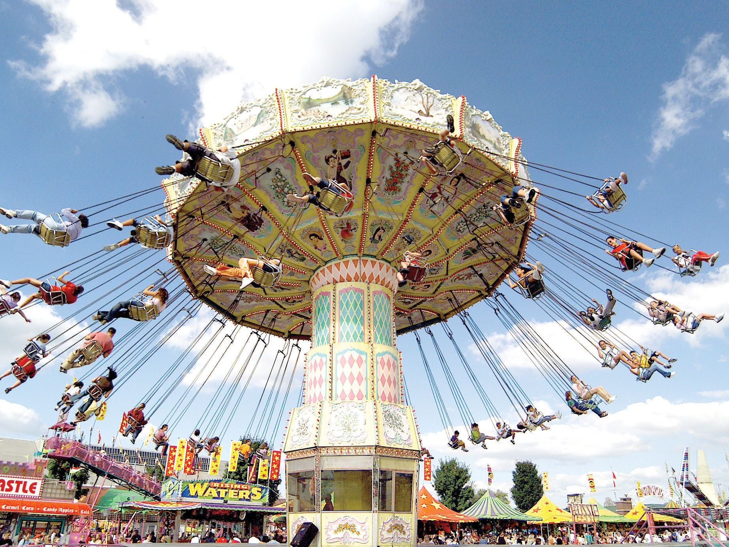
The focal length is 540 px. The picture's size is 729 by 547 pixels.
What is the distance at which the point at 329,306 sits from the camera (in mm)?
14903

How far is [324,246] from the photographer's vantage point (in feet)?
50.1

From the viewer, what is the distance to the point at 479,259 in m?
16.5

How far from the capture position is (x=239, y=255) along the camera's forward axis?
52.8 feet

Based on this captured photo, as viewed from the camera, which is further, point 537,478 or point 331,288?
point 537,478

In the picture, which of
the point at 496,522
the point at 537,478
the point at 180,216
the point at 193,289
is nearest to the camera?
the point at 180,216

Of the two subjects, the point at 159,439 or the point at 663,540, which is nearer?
the point at 159,439

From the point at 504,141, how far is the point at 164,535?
2701cm

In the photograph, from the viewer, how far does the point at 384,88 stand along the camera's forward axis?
39.2ft

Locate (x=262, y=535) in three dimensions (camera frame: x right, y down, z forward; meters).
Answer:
(-5.83, 14.95, 31.04)

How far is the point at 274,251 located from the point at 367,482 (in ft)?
22.6

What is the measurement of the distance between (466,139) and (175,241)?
26.5 feet

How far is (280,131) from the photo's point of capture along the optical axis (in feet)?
38.8

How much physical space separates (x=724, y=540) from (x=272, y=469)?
788 inches

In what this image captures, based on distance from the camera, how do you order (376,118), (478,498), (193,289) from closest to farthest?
(376,118) → (193,289) → (478,498)

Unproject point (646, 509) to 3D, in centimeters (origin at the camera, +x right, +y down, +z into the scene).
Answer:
(1649, 1377, 3203)

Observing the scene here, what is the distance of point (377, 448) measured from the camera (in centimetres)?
1239

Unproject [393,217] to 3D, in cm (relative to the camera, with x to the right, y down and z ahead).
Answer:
(77, -150, 1444)

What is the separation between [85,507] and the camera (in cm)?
2124

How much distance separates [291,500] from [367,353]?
402 centimetres

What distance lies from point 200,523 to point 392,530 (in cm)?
2282

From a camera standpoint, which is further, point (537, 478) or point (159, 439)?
point (537, 478)

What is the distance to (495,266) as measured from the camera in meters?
16.9
